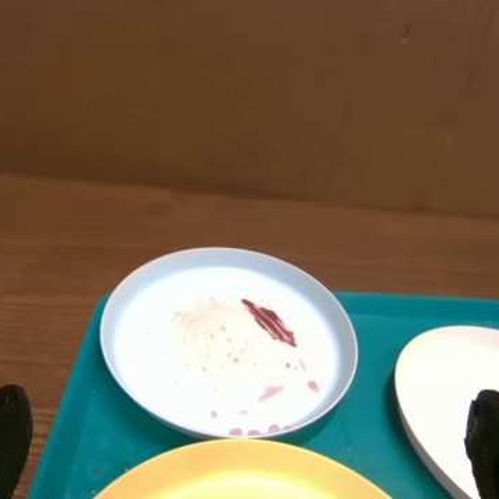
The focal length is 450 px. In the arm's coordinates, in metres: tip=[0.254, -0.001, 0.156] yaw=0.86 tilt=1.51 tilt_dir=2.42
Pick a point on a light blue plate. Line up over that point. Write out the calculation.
Light blue plate: pixel (226, 340)
Spot straight below the gripper: below the picture
Offset right in the picture ≈ 0.002 m
Offset up in the picture ≈ 0.193 m
Picture right, in the arm's axes = (cos(yaw), sin(yaw)) = (cos(0.86), sin(0.86)) = (0.652, 0.758)
Picture up, in the arm's axes = (-sin(yaw), cos(yaw)) = (-0.758, 0.652)
Move = offset right × picture right + offset up × picture up = 0.002 × (0.652, 0.758) + 0.193 × (-0.758, 0.652) = (-0.145, 0.127) m
New position = tip + move = (0.254, -0.001) + (-0.145, 0.127) = (0.109, 0.126) m
Length of the move = √((-0.145)² + 0.127²) = 0.193 m
Lined up before moving (within 0.02 m)? 0.193 ≥ 0.02, so no
